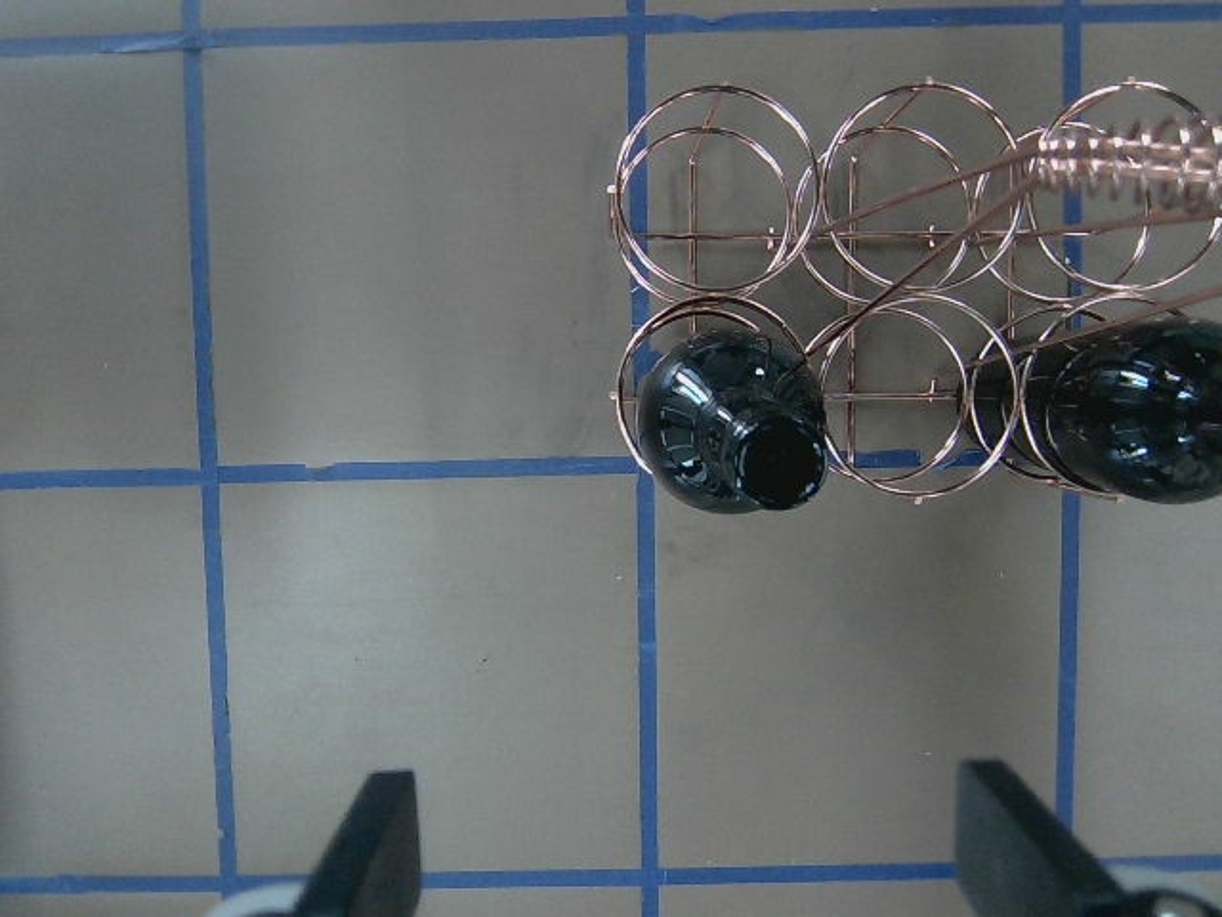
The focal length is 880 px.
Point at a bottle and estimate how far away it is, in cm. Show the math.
Pixel: (711, 383)
Opposite edges: (732, 329), (732, 511)
Size in the image = 511 − 329 = 182 px
True size ≈ 6.9 cm
Depth = focal length × true size ÷ size in the image = 880 × 6.9 ÷ 182 = 33.4 cm
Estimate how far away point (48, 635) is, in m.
0.501
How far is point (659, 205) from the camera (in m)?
0.481
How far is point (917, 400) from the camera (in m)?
0.486
